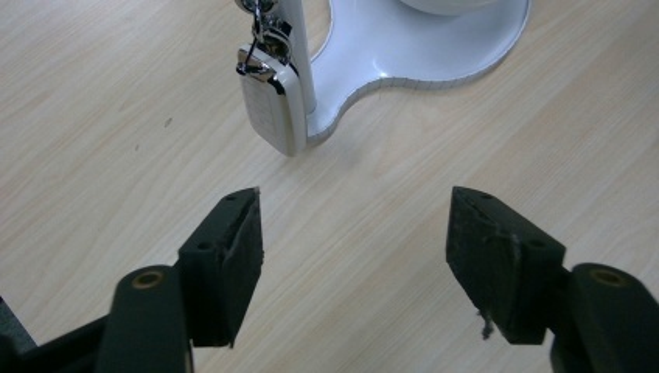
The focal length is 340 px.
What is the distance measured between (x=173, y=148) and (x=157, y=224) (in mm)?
63

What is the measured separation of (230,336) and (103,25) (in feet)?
1.09

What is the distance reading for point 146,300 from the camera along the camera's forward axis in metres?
0.06

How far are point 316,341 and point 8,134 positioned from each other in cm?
30.4

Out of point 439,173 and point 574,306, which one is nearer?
point 574,306

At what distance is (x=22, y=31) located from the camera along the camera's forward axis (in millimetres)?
293

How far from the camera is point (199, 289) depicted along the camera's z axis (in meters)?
0.07

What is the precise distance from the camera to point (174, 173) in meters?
0.27

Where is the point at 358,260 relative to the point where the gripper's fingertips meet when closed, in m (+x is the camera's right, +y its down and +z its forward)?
(0.013, 0.050, 0.150)

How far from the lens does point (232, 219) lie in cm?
8.2

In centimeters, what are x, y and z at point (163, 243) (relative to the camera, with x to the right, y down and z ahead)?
(-13.1, 4.5, 26.6)

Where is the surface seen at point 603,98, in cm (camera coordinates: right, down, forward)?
(23.1, -7.5, 28.2)

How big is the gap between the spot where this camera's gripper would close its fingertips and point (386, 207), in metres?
0.16

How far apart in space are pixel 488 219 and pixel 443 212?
0.640 feet

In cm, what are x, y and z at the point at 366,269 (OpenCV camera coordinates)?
(2.8, 6.4, 26.2)

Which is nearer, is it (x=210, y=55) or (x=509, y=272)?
(x=509, y=272)

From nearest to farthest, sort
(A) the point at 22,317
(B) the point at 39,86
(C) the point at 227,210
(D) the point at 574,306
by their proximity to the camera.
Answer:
1. (D) the point at 574,306
2. (C) the point at 227,210
3. (A) the point at 22,317
4. (B) the point at 39,86

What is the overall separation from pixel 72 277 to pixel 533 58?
419mm

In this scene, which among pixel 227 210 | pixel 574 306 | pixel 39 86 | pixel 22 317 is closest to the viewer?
pixel 574 306

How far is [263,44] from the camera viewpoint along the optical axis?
0.17m

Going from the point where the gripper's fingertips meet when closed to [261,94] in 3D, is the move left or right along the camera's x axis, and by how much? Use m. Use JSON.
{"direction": "left", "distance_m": 0.046}

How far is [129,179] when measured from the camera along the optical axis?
0.27 metres

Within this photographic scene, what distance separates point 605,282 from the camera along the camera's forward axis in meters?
0.06

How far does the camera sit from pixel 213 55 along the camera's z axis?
288 millimetres

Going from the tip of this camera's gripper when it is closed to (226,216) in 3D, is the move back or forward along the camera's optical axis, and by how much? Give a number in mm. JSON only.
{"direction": "back", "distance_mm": 31}

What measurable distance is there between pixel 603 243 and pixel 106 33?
0.45 m
